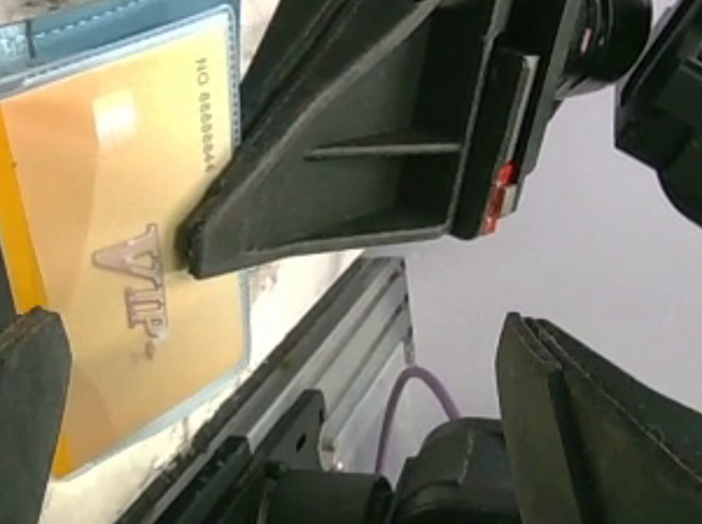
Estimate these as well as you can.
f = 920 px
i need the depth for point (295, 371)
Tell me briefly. Depth: 51.8 cm.
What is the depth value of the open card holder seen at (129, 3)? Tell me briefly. I'd say 16.4 cm.
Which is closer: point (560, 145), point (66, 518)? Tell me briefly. Point (66, 518) is closest.
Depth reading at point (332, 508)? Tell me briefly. 42.6 cm, roughly.
